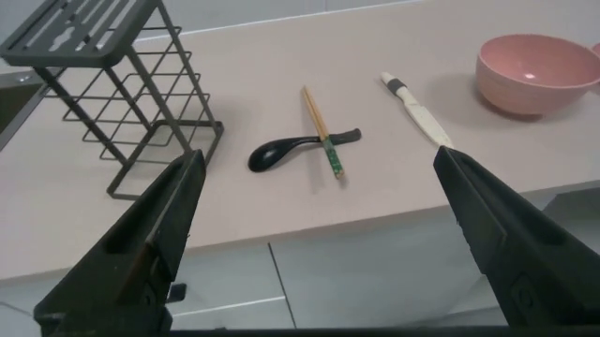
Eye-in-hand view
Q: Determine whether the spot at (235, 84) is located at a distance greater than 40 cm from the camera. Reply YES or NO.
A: YES.
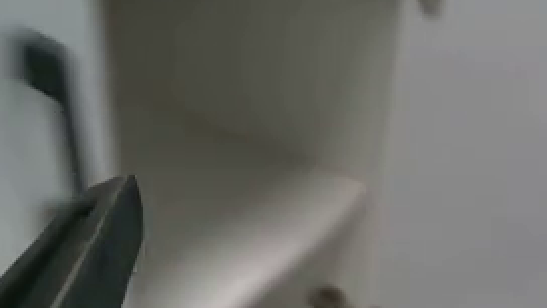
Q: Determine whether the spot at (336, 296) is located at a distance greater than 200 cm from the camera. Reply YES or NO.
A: NO.
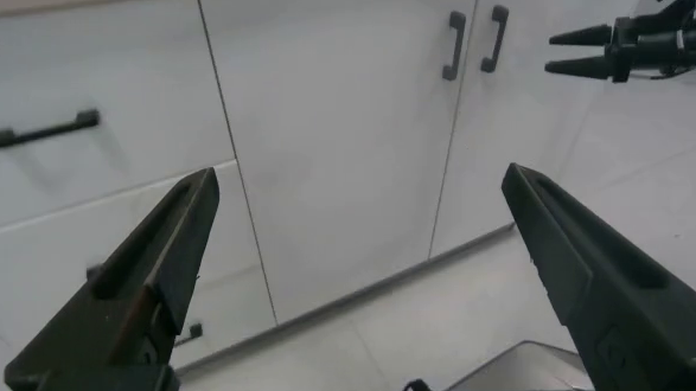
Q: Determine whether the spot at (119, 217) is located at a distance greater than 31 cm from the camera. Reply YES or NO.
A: YES.
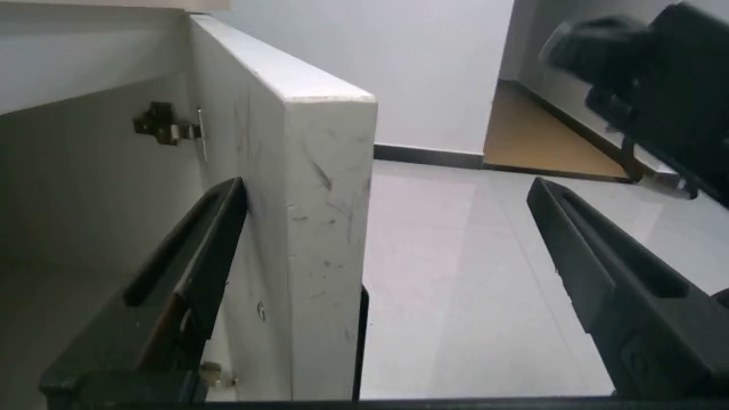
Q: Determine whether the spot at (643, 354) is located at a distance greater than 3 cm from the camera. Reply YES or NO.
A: YES.
